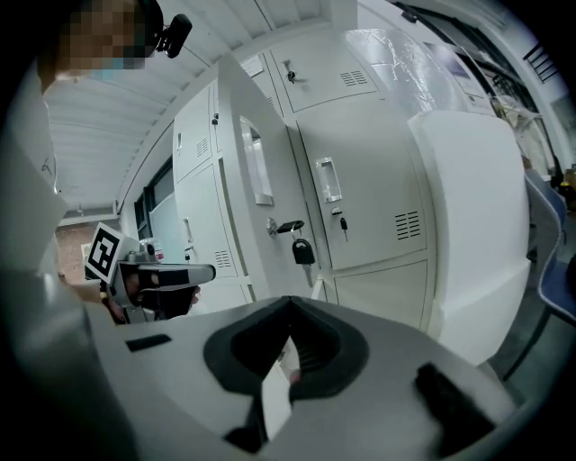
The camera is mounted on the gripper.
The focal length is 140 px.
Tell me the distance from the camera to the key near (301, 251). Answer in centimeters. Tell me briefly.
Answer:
Approximately 13.4 cm.
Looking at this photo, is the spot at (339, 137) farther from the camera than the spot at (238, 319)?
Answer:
yes
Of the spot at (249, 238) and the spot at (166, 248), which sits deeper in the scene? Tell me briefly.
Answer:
Looks like the spot at (166, 248).
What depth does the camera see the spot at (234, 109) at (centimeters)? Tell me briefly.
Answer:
The camera is 12.6 cm from the spot at (234, 109).
